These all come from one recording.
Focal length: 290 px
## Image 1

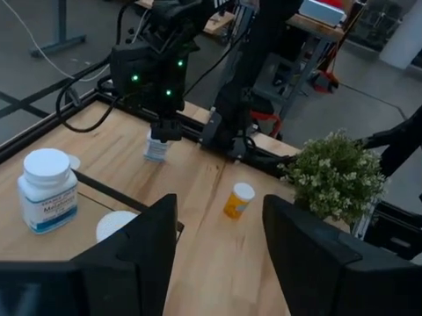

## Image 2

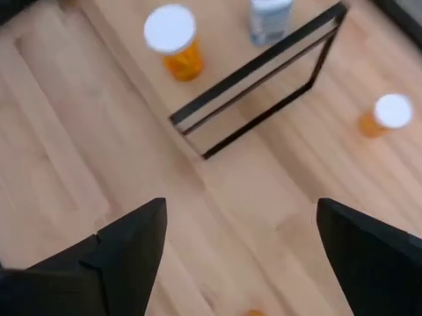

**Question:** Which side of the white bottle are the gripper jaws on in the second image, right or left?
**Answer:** left

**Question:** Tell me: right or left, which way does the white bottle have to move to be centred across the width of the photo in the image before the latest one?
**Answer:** right

